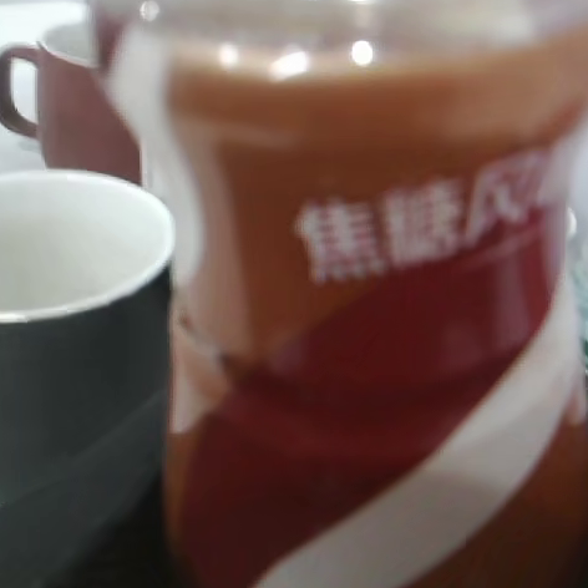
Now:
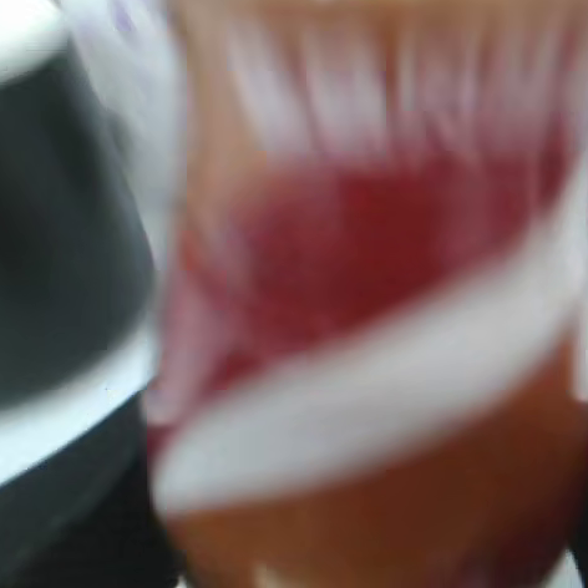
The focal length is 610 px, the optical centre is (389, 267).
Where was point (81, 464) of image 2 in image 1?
on the gripper
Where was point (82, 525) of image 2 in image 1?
on the gripper
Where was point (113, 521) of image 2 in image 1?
on the gripper
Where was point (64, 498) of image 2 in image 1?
on the gripper
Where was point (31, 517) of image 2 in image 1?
on the gripper
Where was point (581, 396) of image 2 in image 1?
on the gripper
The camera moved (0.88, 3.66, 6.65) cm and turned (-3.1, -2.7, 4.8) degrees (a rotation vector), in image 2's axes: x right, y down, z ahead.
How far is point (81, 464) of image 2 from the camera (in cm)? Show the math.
Same point in image 1: it moves with the camera, so can't triangulate
Depth: about 8.0 cm
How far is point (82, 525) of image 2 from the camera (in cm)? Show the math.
Same point in image 1: it moves with the camera, so can't triangulate
Depth: about 6.7 cm
